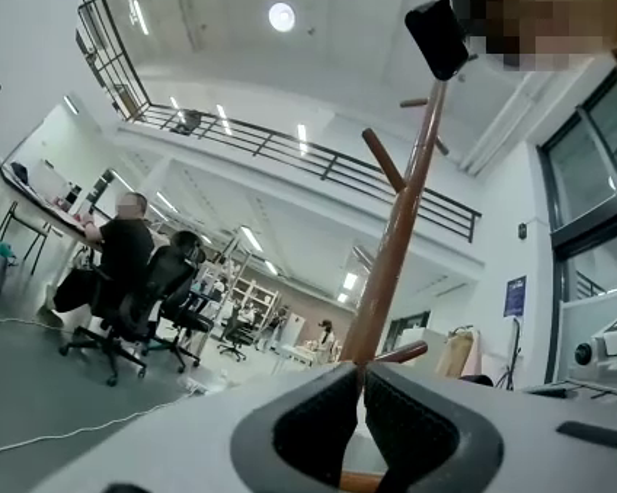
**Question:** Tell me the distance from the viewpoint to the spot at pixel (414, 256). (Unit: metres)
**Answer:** Roughly 2.88 meters.

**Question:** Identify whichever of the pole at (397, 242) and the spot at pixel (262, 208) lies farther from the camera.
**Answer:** The spot at pixel (262, 208).

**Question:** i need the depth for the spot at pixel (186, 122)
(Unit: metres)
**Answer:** Roughly 4.32 meters.

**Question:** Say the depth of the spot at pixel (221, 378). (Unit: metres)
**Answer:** Roughly 2.46 meters.

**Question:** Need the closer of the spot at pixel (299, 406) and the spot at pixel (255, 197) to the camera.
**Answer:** The spot at pixel (299, 406).

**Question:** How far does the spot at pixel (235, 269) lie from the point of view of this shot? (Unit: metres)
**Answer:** Roughly 3.47 meters.

